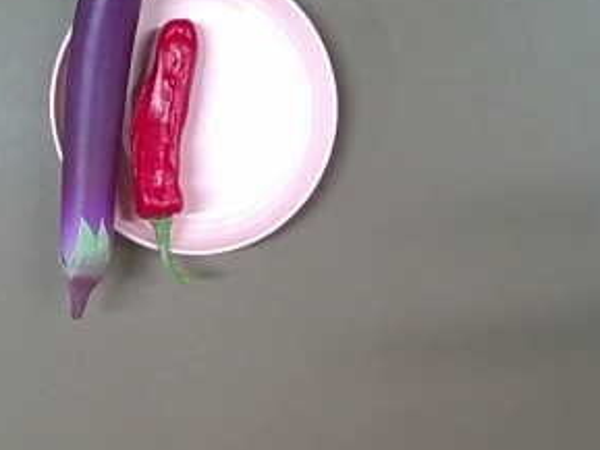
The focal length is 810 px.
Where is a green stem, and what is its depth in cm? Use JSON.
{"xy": [160, 222], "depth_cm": 56.7}
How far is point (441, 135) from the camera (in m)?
0.573
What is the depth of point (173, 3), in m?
0.553
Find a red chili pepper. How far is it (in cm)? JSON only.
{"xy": [165, 94], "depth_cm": 53.6}
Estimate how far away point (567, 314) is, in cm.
59.8
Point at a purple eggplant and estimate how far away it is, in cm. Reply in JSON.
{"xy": [104, 21], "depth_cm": 50.1}
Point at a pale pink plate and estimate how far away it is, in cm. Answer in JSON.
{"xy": [262, 121], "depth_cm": 57.3}
